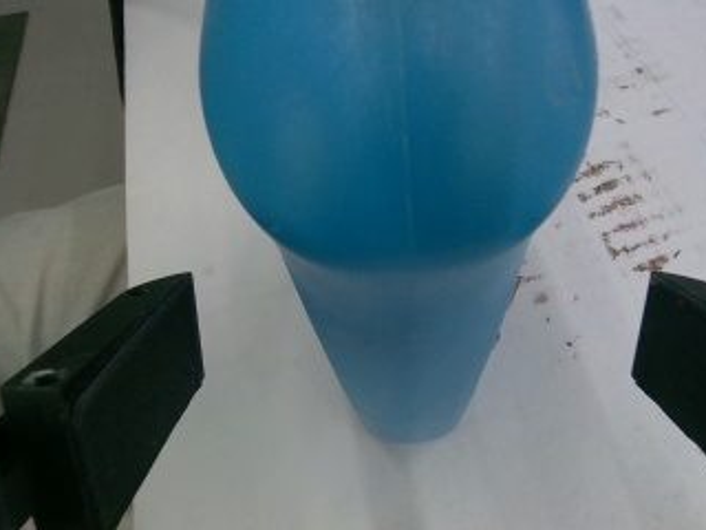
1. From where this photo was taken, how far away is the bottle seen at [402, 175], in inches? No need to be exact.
2 inches
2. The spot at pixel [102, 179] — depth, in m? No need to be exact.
1.12 metres
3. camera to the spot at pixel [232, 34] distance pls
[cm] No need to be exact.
5 centimetres
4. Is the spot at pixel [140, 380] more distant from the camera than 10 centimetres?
No
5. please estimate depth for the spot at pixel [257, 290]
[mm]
226 millimetres
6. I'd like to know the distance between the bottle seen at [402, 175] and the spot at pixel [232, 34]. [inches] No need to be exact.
1 inch
